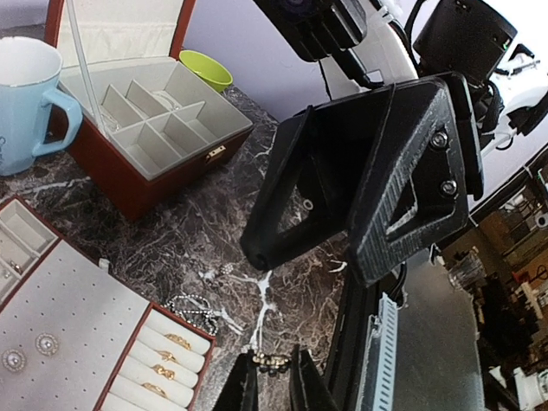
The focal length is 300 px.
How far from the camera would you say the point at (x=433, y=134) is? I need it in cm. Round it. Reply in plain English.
The estimated depth of the point at (x=433, y=134) from the camera is 10 centimetres.
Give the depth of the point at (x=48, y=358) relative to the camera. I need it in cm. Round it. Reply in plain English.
The point at (x=48, y=358) sits 14 centimetres from the camera.
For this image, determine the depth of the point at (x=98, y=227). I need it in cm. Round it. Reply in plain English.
Measured from the camera, the point at (x=98, y=227) is 24 centimetres away.
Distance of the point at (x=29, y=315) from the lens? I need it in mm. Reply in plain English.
The camera sees the point at (x=29, y=315) at a depth of 142 millimetres.
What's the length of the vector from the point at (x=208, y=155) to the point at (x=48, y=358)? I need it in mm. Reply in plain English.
The distance of the point at (x=208, y=155) from the point at (x=48, y=358) is about 255 millimetres.
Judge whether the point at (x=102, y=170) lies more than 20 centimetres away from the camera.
yes
